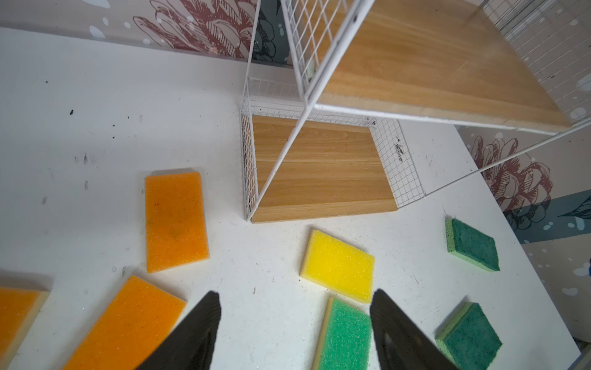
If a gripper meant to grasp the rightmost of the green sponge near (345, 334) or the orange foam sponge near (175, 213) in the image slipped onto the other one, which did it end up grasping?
the orange foam sponge
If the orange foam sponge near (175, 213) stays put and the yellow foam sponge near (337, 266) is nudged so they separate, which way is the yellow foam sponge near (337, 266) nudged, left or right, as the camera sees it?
right
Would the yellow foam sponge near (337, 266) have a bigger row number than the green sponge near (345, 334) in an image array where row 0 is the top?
no
